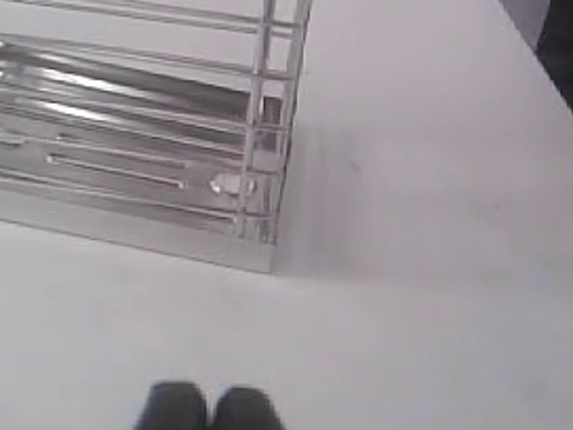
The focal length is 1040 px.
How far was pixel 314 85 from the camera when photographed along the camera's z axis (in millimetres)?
485

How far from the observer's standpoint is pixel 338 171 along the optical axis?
0.433 m

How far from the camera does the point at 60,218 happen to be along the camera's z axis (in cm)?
37.2

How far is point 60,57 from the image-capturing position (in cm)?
44.5

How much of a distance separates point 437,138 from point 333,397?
0.170 metres

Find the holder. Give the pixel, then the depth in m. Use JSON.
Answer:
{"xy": [76, 3], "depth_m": 0.512}

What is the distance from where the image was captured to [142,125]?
42.6cm

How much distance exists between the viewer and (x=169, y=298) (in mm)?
356

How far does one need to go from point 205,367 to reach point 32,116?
14.5 centimetres

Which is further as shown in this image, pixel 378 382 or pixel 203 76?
pixel 203 76

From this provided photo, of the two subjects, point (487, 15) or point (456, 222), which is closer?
point (456, 222)

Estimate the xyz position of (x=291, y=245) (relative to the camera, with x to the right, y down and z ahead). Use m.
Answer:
(0.002, 0.011, 0.390)

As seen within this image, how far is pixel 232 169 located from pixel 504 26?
0.222 m

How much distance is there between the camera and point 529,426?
338 millimetres

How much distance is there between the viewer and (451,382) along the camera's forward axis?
34.7cm

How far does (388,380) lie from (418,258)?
0.219 feet

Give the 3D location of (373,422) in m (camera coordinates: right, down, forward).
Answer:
(0.027, 0.064, 0.328)
